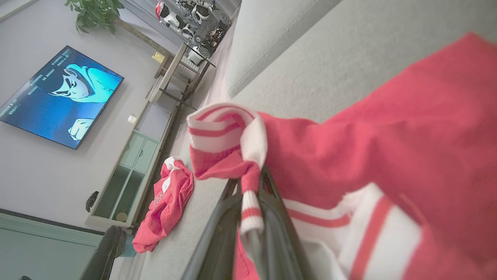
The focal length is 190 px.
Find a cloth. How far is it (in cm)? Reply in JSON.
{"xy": [173, 188], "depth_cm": 40.2}
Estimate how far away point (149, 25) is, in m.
3.27
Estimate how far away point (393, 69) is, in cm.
15.5
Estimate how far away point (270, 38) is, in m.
0.51
